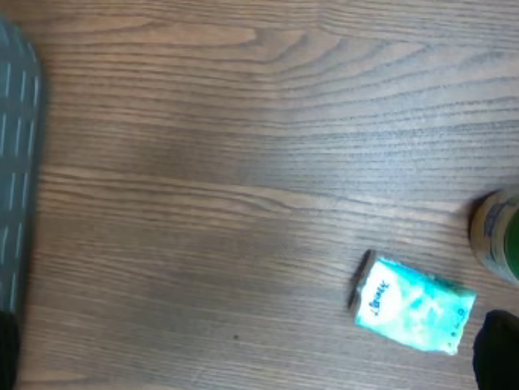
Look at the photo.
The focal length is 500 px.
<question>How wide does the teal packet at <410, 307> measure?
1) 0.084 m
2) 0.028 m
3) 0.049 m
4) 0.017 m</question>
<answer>3)</answer>
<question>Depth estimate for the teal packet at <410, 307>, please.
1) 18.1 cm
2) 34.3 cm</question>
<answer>2)</answer>
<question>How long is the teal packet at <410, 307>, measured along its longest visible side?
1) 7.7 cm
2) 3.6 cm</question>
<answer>1)</answer>
